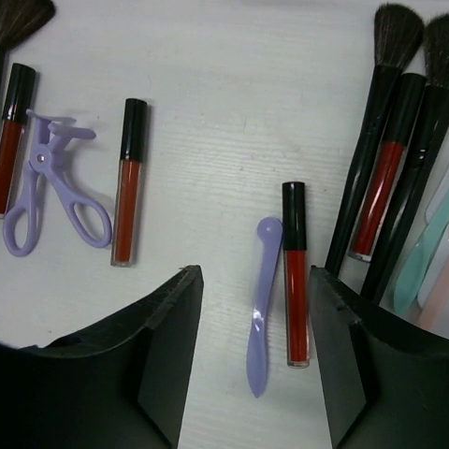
To slide the red-and-black lip gloss tube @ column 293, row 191 to the horizontal centre of the photo, which way should it move, right or left? left
If a printed copy of the photo were rotated by 180 degrees twice, where would the red-and-black lip gloss tube be, right or left? right
